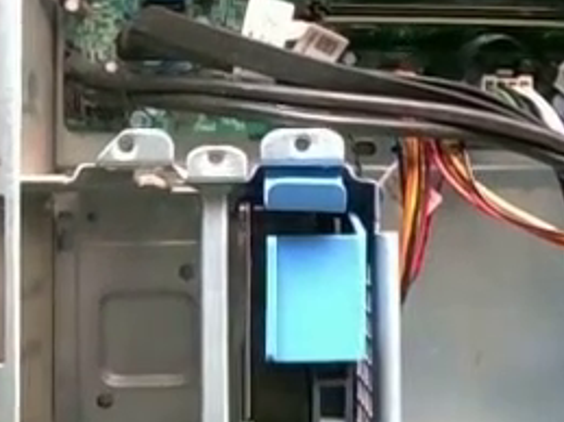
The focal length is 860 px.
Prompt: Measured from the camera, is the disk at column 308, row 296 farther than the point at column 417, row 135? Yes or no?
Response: No.

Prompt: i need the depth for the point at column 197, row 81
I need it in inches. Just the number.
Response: 9.9

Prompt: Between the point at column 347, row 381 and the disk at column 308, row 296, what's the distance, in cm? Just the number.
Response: 2.1

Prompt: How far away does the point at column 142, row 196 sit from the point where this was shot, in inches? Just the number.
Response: 12.9

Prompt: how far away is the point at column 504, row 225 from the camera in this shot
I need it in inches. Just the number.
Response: 13.4

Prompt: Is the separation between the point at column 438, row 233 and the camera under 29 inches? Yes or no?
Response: Yes.

